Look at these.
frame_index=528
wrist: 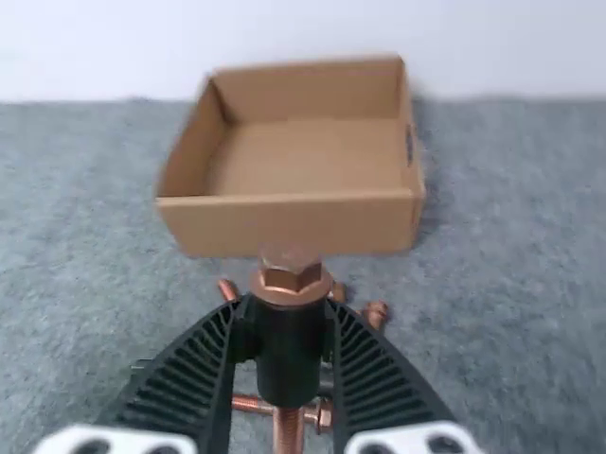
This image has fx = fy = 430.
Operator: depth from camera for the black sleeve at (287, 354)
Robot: 12.0 centimetres
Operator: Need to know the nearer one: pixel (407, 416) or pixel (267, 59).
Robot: Pixel (407, 416)
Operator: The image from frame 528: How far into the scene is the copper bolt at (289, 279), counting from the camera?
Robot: 11.3 centimetres
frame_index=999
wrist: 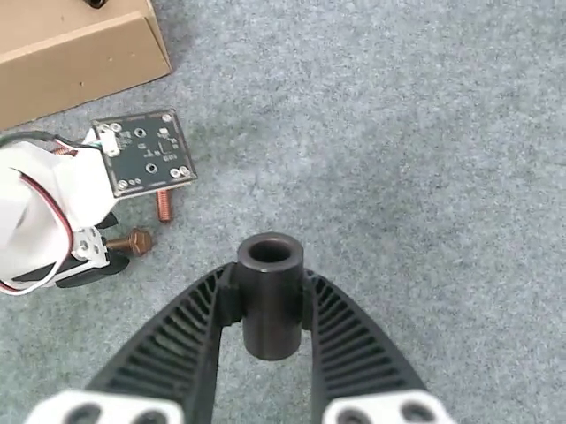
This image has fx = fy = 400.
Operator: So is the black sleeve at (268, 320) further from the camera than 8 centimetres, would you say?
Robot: Yes
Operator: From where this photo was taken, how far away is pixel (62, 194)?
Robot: 19.3 centimetres
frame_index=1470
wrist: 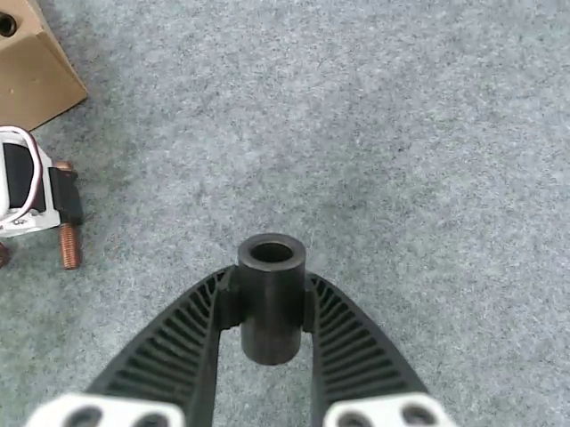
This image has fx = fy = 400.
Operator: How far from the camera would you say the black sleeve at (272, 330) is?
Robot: 12.4 centimetres
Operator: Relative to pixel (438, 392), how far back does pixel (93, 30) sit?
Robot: 10.0 centimetres
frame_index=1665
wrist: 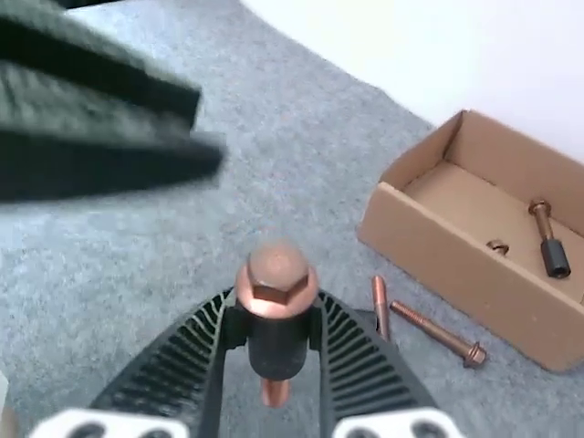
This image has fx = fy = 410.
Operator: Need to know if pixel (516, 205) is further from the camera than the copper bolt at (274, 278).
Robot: Yes
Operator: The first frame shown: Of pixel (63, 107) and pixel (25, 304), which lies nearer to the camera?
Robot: Pixel (25, 304)
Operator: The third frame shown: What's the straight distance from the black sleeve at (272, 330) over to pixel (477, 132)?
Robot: 23.4 centimetres
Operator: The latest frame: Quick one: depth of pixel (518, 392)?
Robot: 29.5 centimetres
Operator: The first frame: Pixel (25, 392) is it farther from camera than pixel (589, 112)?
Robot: No
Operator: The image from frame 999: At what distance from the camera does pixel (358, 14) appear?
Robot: 35.5 centimetres
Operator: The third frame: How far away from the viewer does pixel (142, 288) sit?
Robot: 25.8 centimetres
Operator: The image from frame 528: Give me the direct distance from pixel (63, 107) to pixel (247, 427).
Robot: 46.9 centimetres
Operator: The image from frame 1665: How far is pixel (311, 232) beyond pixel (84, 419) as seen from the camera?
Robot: 29.5 centimetres
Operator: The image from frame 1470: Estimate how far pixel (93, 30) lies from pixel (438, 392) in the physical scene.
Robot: 37.0 centimetres
